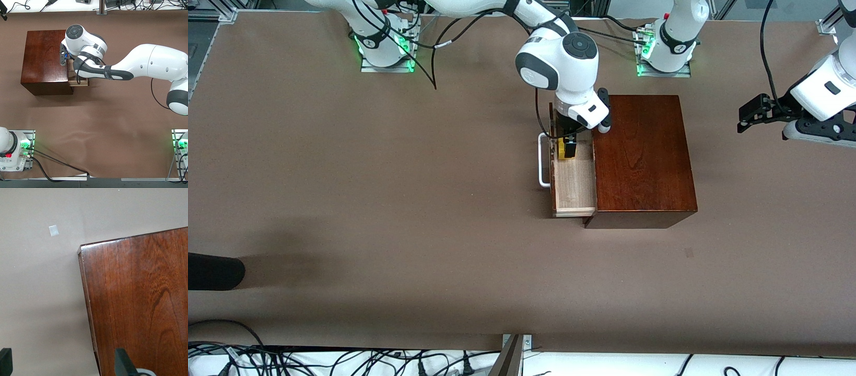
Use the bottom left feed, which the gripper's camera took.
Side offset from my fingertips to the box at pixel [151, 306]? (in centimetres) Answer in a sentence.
With respect to the gripper tips, the lateral displacement of the box at pixel [151, 306] is 17.8 cm right.
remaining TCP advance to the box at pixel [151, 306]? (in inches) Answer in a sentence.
Ignoring sideways offset, the box at pixel [151, 306] is ahead of the fingertips along the tool axis by 7.9 in.
